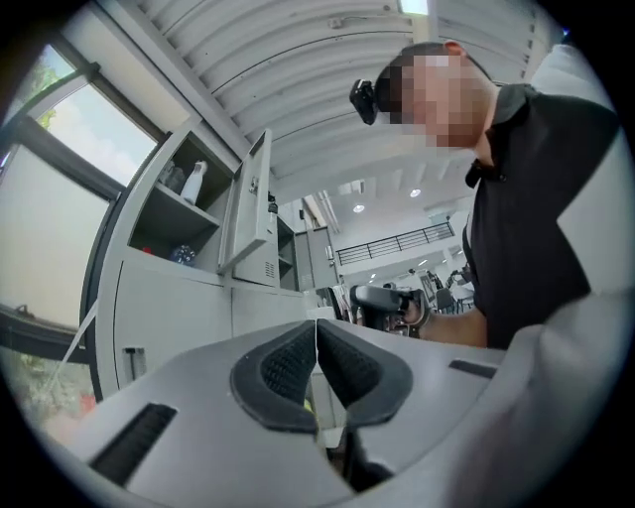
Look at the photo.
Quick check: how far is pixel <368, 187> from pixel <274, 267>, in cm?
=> 573.1 cm.
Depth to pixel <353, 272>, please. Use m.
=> 7.412 m.
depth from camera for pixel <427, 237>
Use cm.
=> 668.5 cm.
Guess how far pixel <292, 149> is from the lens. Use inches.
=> 58.9 in.
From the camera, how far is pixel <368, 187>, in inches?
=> 209.8 in.
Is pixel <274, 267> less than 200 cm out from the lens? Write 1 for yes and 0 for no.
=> 1
